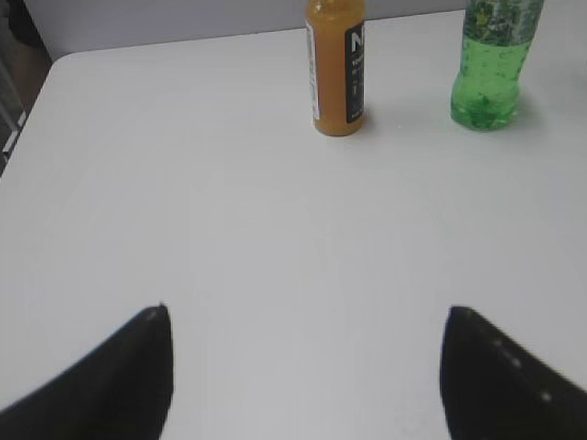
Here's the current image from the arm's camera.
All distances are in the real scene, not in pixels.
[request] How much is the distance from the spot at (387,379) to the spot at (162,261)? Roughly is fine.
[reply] Roughly 18 cm.
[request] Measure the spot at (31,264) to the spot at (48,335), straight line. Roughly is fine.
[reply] Roughly 7 cm.
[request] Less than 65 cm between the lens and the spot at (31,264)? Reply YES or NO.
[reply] YES.
